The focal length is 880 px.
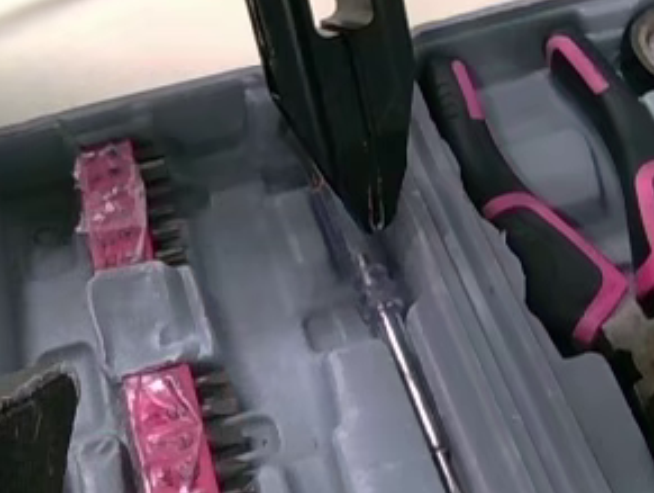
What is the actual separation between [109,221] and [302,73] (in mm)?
71

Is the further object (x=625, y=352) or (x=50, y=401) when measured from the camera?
(x=625, y=352)

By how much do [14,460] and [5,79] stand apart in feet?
0.80

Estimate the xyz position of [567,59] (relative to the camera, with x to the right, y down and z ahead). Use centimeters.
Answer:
(6.9, -5.4, 26.4)

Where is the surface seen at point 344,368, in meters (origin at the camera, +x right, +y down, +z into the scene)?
(0.004, 0.029, 0.207)

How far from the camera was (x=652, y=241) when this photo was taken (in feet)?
0.72

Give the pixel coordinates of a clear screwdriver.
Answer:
(414, 397)

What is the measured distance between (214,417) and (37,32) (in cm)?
17.3

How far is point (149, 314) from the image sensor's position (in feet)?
0.71

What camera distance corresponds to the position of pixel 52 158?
10.00 inches

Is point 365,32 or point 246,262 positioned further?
point 246,262

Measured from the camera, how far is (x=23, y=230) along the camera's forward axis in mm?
245

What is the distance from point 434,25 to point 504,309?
3.84 inches

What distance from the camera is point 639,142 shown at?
0.24m

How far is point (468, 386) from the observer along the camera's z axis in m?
0.20

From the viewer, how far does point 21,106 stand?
11.31 inches

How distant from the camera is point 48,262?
0.24 metres
